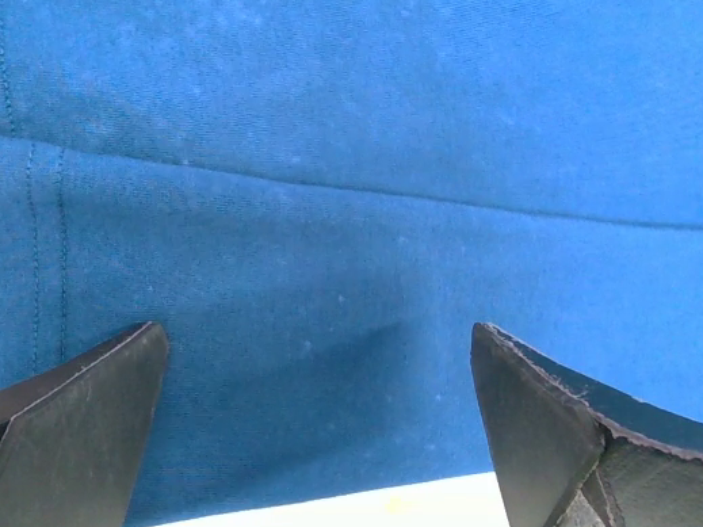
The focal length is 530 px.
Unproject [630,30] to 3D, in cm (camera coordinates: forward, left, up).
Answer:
(19.9, -10.7, 9.0)

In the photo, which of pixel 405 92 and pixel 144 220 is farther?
pixel 405 92

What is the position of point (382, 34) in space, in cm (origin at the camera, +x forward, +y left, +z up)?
(16.8, -1.0, 7.4)

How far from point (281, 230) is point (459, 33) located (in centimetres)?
9.1

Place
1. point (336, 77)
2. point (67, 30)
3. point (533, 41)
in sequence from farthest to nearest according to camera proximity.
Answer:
1. point (533, 41)
2. point (336, 77)
3. point (67, 30)

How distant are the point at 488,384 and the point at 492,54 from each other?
0.115 m

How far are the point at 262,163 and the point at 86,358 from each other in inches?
2.97

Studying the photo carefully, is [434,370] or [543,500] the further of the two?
[434,370]

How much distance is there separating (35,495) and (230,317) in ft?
0.256

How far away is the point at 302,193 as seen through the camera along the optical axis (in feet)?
0.539

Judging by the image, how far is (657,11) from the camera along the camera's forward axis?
0.663ft

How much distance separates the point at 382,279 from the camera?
176 millimetres

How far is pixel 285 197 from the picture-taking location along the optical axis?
16.2 centimetres

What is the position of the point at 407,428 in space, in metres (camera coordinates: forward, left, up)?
(0.181, -0.019, -0.056)

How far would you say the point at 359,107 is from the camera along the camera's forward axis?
169 mm

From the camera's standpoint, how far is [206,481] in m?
0.156

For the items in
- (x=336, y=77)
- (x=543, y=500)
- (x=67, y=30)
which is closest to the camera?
(x=543, y=500)

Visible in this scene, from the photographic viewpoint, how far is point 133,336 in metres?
0.129

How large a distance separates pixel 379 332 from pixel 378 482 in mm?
51

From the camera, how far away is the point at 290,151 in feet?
0.533

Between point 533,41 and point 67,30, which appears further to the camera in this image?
point 533,41

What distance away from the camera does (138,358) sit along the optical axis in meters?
0.129

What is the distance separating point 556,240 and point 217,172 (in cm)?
12.4
